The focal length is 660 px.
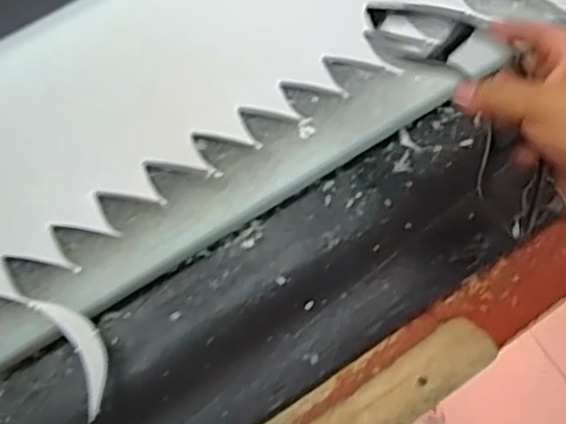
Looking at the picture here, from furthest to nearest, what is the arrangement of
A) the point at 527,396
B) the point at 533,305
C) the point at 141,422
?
the point at 527,396
the point at 533,305
the point at 141,422

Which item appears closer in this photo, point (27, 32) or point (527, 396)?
point (27, 32)

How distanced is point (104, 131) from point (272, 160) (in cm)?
20.7

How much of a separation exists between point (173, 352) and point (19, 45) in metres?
0.291

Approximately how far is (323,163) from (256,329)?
14.7 cm

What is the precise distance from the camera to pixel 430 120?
1.959ft

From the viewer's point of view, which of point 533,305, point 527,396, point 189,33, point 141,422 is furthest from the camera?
point 527,396

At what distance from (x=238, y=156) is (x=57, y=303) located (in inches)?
7.24

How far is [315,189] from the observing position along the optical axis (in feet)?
1.864

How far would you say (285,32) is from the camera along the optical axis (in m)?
0.655

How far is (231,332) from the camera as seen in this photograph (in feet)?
1.697

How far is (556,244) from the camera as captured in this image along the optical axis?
0.545 m

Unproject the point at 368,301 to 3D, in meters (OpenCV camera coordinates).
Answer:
(0.066, 0.070, 0.515)

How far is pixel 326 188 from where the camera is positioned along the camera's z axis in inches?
22.36

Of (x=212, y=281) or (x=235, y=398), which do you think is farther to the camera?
(x=212, y=281)

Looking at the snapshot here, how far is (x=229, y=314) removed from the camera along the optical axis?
0.526 metres

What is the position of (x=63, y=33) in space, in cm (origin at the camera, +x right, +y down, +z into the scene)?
(-19.2, -15.7, 56.5)

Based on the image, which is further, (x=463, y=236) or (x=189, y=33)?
(x=189, y=33)

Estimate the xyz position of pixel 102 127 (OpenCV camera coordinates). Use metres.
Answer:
(-0.179, -0.084, 0.641)

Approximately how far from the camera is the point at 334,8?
64.8 cm

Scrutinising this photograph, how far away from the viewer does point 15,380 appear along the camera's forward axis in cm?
49.8

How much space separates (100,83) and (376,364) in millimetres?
357

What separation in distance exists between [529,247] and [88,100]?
0.413 metres
